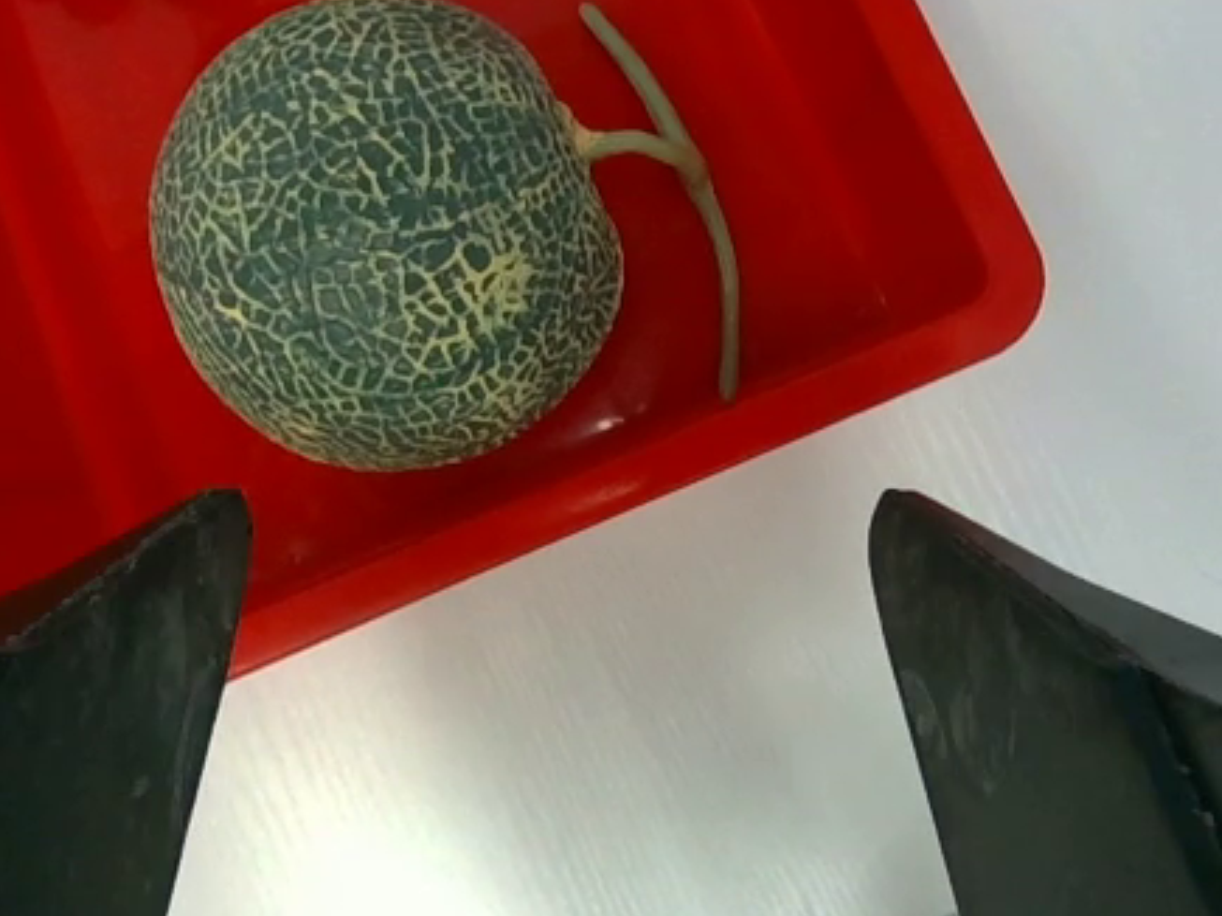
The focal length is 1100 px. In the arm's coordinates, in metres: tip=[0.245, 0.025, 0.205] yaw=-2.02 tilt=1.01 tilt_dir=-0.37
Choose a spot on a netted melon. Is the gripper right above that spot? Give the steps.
Netted melon: pixel (383, 240)
Where the gripper would land: (647, 524)
Error right in the picture ≈ -0.047 m
Error up in the picture ≈ 0.060 m
Picture right, in the arm's axes = (cos(yaw), sin(yaw)) = (cos(-2.02), sin(-2.02)) = (-0.434, -0.901)
Picture up, in the arm's axes = (-sin(yaw), cos(yaw)) = (0.901, -0.434)
Move = error right × picture right + error up × picture up = -0.047 × (-0.434, -0.901) + 0.060 × (0.901, -0.434) = (0.074, 0.016) m
Goal = tip + move = (0.245, 0.025) + (0.074, 0.016) = (0.319, 0.041) m
Length of the move = √(0.074² + 0.016²) = 0.076 m
Lined up (within 0.02 m)? 0.076 ≥ 0.02, so no
